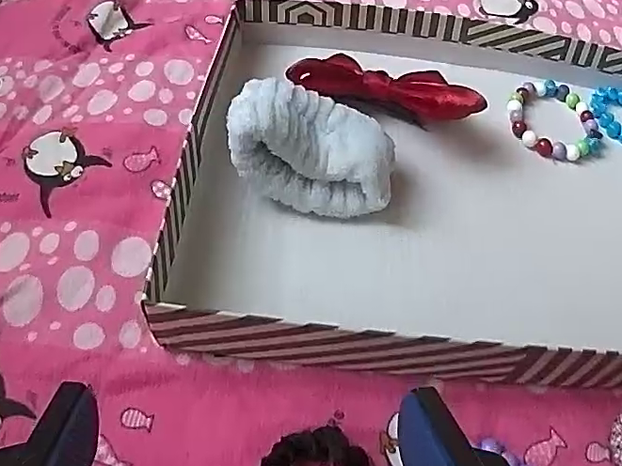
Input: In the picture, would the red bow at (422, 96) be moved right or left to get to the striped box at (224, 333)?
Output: left
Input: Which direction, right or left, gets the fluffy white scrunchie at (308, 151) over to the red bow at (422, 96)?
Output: right
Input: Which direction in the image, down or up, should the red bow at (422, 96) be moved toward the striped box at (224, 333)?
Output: down
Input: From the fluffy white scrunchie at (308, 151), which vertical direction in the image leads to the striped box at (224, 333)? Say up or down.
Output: down
